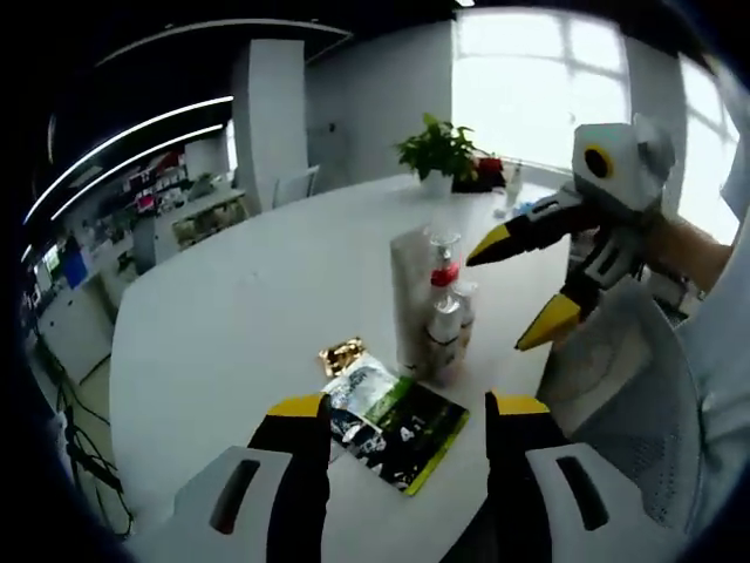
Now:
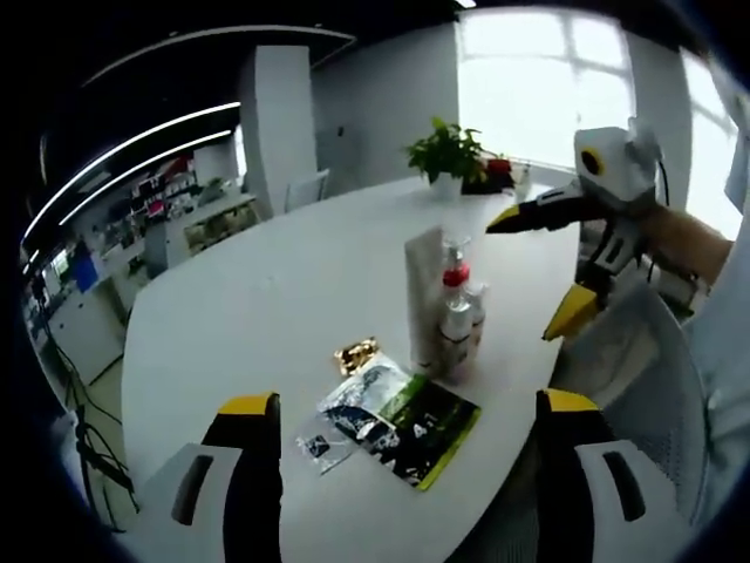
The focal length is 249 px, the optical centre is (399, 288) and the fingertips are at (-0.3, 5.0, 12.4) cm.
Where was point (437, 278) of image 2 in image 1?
[425, 277]
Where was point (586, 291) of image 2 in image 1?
[570, 303]
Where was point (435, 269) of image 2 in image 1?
[422, 268]
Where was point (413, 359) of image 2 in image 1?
[399, 360]
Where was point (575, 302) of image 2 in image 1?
[558, 312]
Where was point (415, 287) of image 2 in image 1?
[401, 287]
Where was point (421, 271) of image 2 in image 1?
[407, 270]
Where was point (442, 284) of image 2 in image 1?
[429, 284]
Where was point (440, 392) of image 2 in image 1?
[426, 394]
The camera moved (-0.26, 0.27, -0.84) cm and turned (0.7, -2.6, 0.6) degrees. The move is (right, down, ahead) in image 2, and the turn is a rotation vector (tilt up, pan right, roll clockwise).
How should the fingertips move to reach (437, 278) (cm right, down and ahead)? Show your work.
Same point in image 1: (425, 277)
Lens distortion: small
Without the rotation = (425, 277) rotated by (-0.7, 2.6, -0.6) degrees = (436, 280)
Disparity in y = 280 - 278 = 2 px, too small to triangulate
Depth by eye ≈ 23.4 cm
Right of the camera = (x - centre x) × depth / focal length = (437 - 399) × 23.4 / 249 = 3.6 cm
Down from the camera = (y - centre y) × depth / focal length = (278 - 288) × 23.4 / 249 = -0.9 cm
From the fingertips = (right, down, depth) - fingertips = (3.6, -0.9, 23.4) - (-0.3, 5.0, 12.4) = (3.9, -5.9, 11.0) cm
Between the fingers? no
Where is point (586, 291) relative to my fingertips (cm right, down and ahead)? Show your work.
Same point in image 1: (570, 303)
Lens distortion: too large to triangulate
Depth by eye ≈ 14.3 cm
Right of the camera ≈ 13.5 cm
Down from the camera ≈ 0.2 cm
From the fingertips = (right, down, depth) - fingertips = (13.5, 0.2, 14.3) - (-0.3, 5.0, 12.4) = (13.8, -4.8, 1.9) cm
Between the fingers? no
